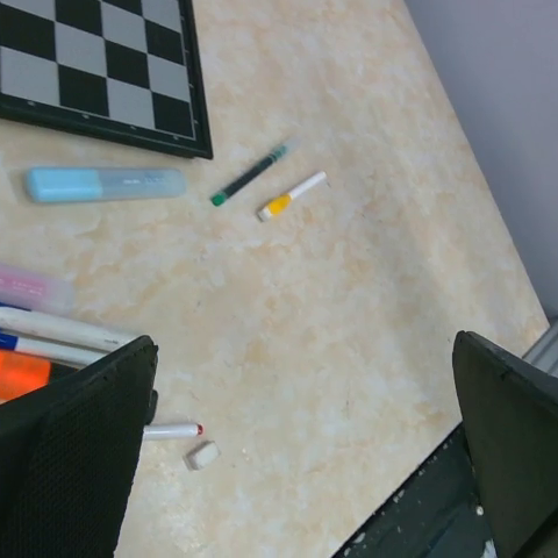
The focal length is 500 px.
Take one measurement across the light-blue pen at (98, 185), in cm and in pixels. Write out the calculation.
True span ≈ 11.9 cm
Endpoints: (26, 185), (185, 185)
Apparent span = 185 − 26 = 159 px
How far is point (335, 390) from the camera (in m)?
0.464
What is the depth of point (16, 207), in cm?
32.9
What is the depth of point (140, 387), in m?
0.133
